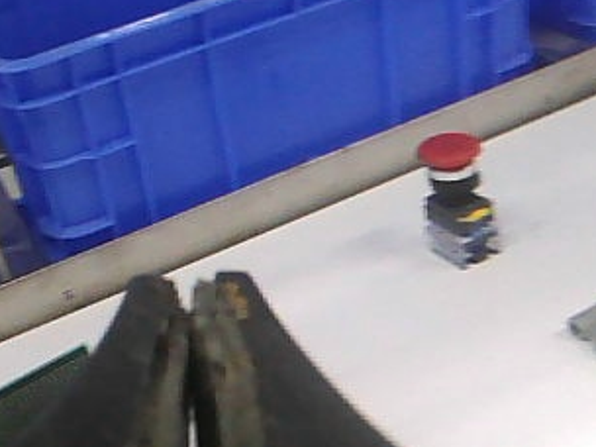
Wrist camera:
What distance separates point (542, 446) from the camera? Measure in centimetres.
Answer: It's roughly 48.6 centimetres from the lens.
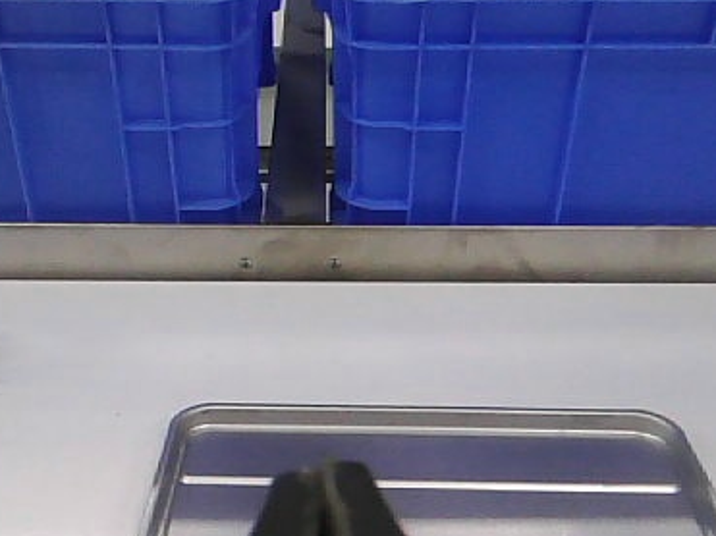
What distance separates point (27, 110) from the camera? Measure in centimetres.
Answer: It's roughly 55.5 centimetres from the lens.
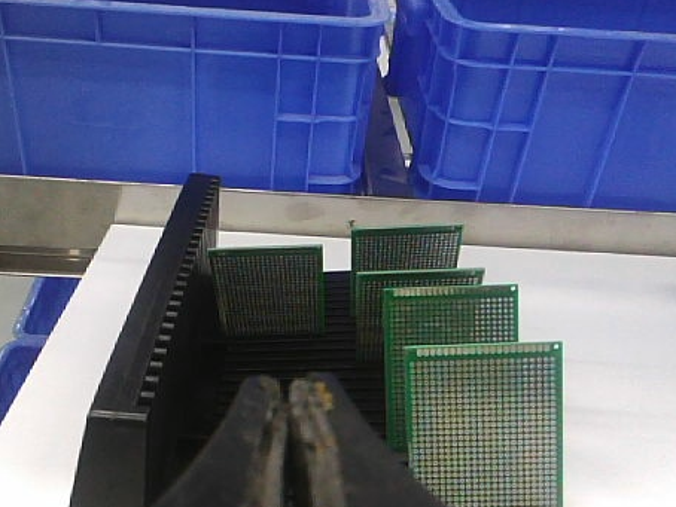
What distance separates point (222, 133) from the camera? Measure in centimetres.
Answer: It's roughly 57.8 centimetres from the lens.
